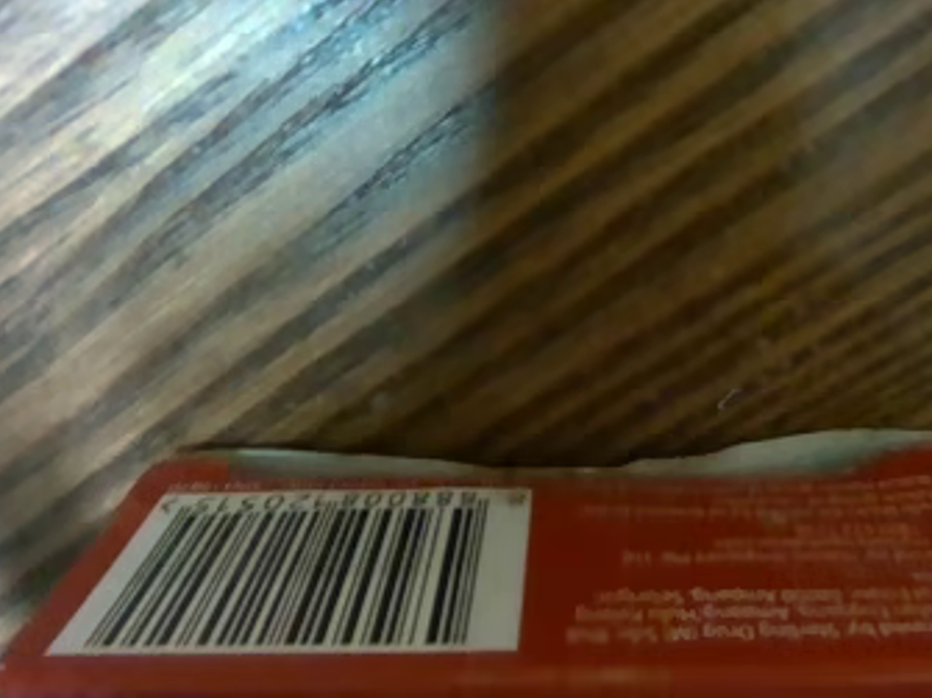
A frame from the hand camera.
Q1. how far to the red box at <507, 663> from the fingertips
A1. 0.039 m.

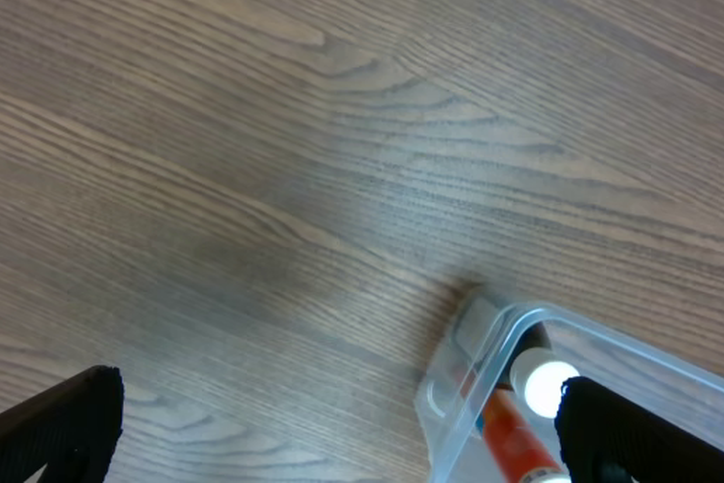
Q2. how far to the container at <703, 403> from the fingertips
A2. 0.401 m.

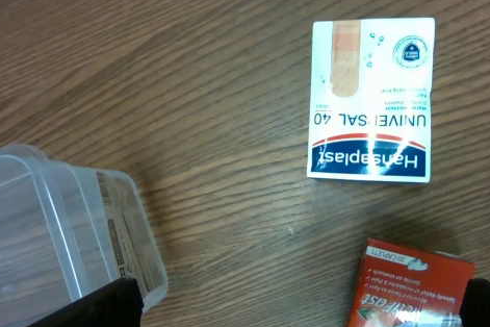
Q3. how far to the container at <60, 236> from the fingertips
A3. 0.150 m.

